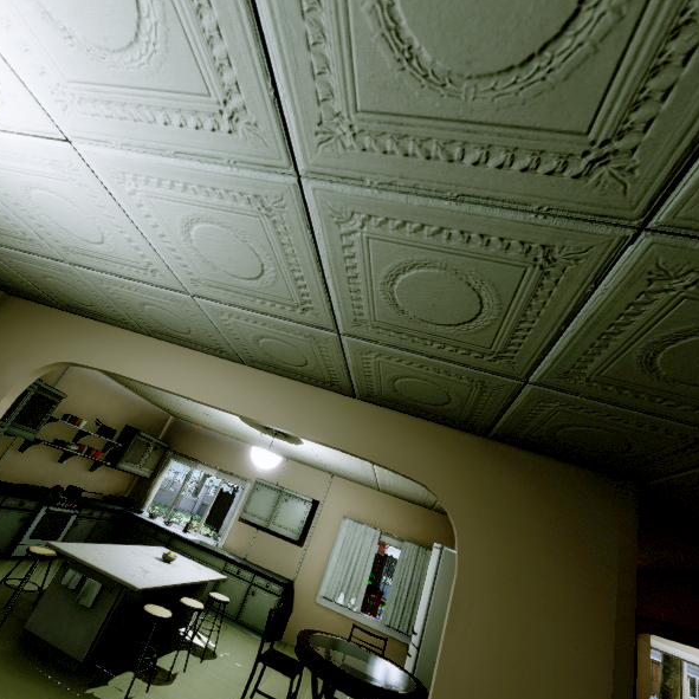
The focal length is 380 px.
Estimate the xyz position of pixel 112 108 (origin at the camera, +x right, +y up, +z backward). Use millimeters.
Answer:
(-789, 802, -1281)

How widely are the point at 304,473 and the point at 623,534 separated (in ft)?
19.7

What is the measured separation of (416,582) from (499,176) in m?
7.06

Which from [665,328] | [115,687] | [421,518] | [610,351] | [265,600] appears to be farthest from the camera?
[421,518]

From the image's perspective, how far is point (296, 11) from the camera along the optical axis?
853 millimetres

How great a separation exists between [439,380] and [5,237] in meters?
3.06

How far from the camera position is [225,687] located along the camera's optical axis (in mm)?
4064

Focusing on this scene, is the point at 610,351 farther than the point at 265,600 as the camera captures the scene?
No

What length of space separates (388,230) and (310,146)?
1.19 ft

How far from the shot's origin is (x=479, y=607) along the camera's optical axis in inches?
88.9

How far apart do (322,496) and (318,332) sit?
5.94 metres

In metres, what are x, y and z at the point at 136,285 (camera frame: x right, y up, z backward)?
(-1.42, 0.42, -2.54)

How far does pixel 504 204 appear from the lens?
1077 mm

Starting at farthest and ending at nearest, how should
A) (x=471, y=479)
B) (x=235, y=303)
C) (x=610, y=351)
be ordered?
(x=471, y=479) → (x=235, y=303) → (x=610, y=351)

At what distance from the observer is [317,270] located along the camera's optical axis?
1.67 meters

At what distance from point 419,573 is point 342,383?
533 cm

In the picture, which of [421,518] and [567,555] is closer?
[567,555]

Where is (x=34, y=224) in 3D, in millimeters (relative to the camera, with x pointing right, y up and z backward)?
(-1870, 742, -2272)

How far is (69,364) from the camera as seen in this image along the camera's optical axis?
354 cm

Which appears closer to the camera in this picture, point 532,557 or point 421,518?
point 532,557

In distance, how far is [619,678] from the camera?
2036 mm

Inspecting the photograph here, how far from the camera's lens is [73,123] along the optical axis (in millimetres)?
1412

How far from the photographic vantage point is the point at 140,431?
720 centimetres
